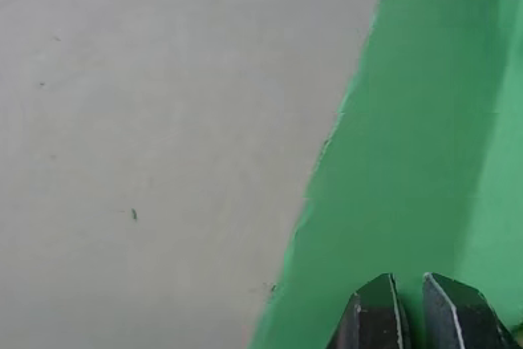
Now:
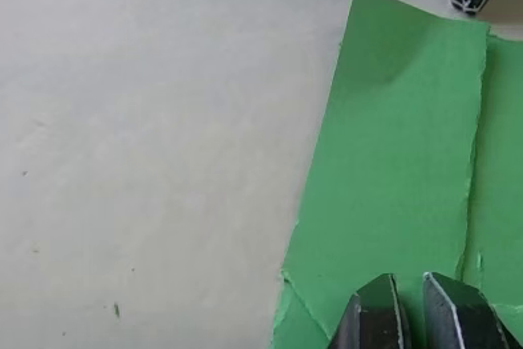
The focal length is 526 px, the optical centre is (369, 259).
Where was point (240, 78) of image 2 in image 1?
[255, 9]
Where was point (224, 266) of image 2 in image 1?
[238, 179]
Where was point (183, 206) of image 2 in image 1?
[198, 123]
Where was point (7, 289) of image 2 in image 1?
[21, 190]
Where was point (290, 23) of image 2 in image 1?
out of view
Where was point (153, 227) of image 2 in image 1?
[167, 140]
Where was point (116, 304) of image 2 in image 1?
[130, 209]
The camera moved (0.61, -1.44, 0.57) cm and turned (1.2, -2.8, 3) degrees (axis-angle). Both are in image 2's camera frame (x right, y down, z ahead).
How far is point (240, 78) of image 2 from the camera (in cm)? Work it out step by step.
Same point in image 1: (255, 9)
Lens distortion: small
Corrected for the turn = (255, 9) rotated by (-1.2, 2.8, -3) degrees = (270, 30)
Disparity in y = 30 − 78 = -48 px
Pixels from centre = 30 − 259 = -229 px
Depth = (focal length × move down − pixels from centre × move ahead) ÷ disparity = (526 × (-1.44) − (-229) × 0.57) ÷ (-48) = (-757.44 − (-130.53)) ÷ (-48) = -626.91 ÷ (-48) = 13.1 cm
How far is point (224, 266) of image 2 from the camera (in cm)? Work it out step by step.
Same point in image 1: (238, 179)
Lens distortion: small
Corrected for the turn = (238, 179) rotated by (-1.2, 2.8, -3) degrees = (262, 197)
Disparity in y = 197 − 266 = -69 px
Pixels from centre = 197 − 259 = -62 px
Depth = (focal length × move down − pixels from centre × move ahead) ÷ disparity = (526 × (-1.44) − (-62) × 0.57) ÷ (-69) = (-757.44 − (-35.34)) ÷ (-69) = -722.1 ÷ (-69) = 10.5 cm
